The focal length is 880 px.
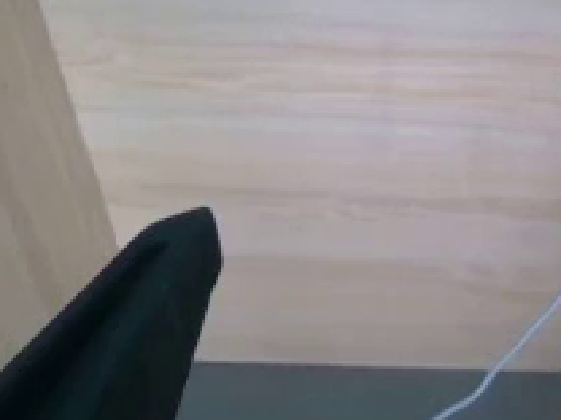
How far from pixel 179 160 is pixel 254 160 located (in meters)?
0.080

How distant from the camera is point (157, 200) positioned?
3.549 ft

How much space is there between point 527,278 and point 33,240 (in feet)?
1.740

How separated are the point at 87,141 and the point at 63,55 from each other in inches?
4.06

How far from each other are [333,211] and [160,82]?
0.226 meters

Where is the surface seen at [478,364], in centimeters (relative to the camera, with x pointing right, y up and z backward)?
(25.9, -20.7, -117.4)

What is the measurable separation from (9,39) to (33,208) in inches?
6.05

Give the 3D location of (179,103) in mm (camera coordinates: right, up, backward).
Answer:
(-95, 104, -977)

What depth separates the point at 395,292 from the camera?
110.7 cm

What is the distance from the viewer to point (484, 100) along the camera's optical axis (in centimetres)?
90.4

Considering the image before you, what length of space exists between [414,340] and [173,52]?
1.548ft

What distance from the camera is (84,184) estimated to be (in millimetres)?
1029

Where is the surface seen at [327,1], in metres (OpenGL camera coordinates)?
(0.047, 0.190, -0.866)

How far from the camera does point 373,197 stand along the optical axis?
3.329ft

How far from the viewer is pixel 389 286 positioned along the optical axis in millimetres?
1101

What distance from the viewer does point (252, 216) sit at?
3.499 ft

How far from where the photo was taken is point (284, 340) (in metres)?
1.202

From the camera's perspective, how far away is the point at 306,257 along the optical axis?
43.02 inches
